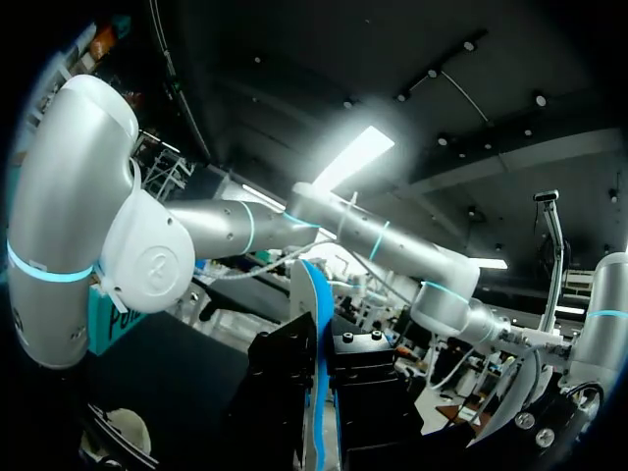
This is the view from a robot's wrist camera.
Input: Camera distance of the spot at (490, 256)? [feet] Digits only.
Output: 10.8
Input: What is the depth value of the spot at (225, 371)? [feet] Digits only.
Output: 1.6
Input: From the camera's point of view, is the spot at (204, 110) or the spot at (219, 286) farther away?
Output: spot at (204, 110)
